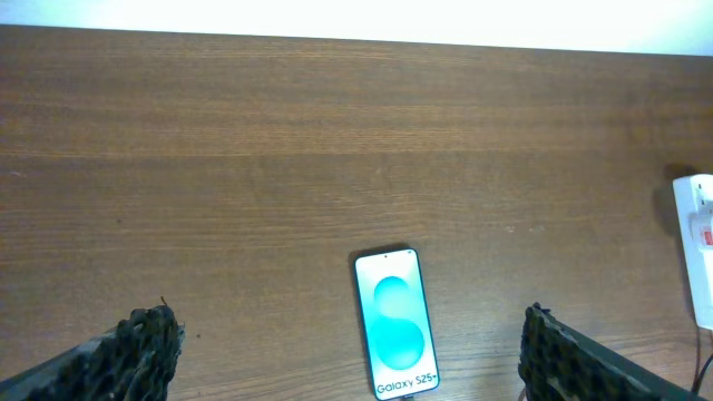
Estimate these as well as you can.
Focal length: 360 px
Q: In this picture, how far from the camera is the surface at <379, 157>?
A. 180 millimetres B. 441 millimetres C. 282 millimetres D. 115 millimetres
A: B
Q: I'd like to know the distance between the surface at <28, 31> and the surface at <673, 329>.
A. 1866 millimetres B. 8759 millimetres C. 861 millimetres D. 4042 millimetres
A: C
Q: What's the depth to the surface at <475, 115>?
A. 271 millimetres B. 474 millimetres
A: B
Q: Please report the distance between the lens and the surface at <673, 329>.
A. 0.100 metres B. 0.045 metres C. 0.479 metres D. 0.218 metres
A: C
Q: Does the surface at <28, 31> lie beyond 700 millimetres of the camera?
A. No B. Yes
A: A
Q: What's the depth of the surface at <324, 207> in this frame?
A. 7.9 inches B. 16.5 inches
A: B
